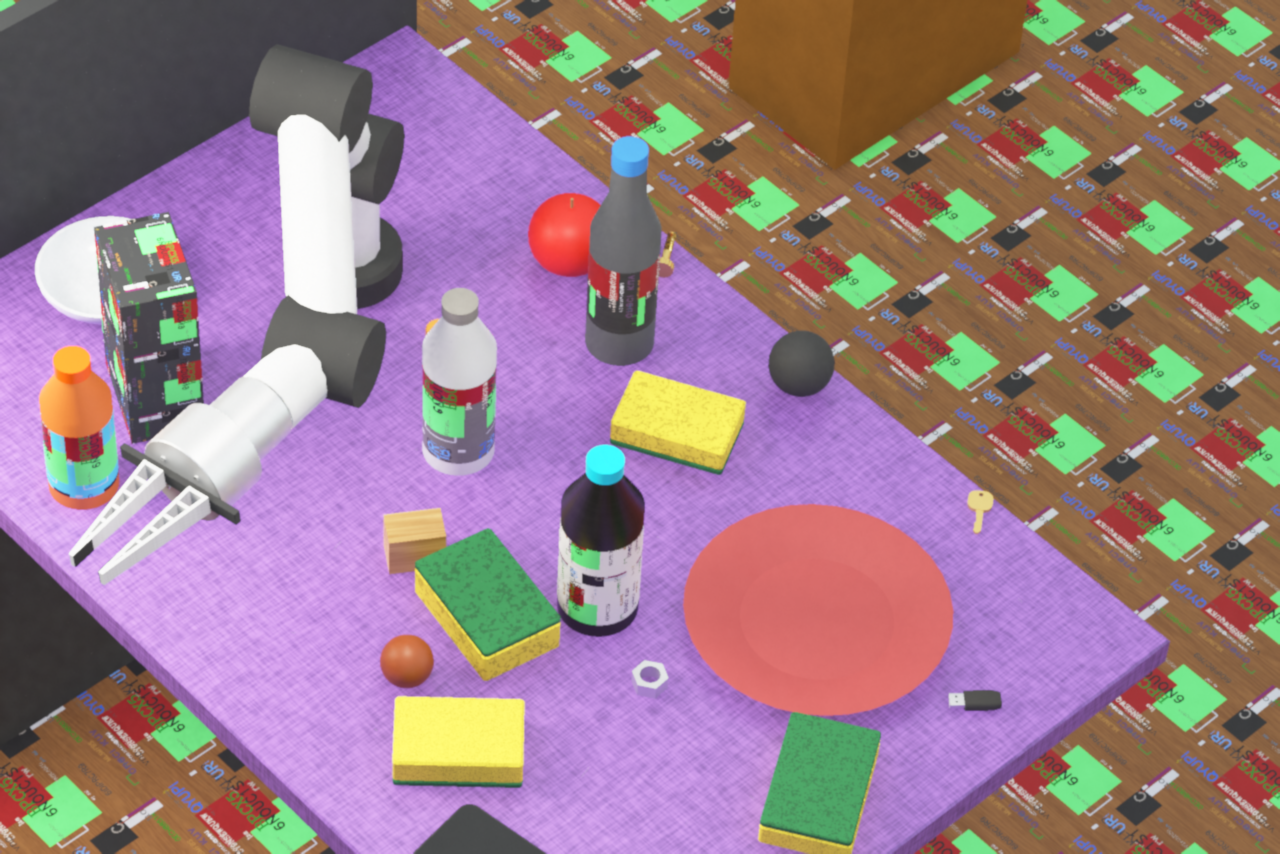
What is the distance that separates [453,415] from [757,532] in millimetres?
268

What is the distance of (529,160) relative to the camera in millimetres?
3517

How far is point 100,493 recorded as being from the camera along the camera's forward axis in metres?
3.22

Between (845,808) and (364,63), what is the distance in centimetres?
94.2

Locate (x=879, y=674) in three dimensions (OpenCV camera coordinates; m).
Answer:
(0.192, 0.198, 3.135)

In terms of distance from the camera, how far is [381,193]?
10.828 ft

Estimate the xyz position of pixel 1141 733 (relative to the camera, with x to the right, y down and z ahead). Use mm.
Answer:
(505, 309, 3937)

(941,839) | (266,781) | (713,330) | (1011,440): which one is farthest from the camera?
(1011,440)

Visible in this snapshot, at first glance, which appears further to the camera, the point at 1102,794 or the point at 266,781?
the point at 1102,794

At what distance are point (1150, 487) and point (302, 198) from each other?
4.398 ft

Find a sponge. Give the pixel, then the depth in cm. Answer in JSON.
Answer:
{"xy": [677, 422], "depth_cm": 327.8}

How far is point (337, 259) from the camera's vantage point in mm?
3104

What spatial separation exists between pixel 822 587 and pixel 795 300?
1147 mm

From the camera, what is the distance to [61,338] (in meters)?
3.35

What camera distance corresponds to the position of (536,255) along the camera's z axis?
11.146 ft

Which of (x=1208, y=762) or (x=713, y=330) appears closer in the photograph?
(x=713, y=330)

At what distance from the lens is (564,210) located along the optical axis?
3382 millimetres

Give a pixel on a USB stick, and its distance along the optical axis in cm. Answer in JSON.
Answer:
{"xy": [976, 700], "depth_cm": 312.2}

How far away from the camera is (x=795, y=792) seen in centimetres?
303.1
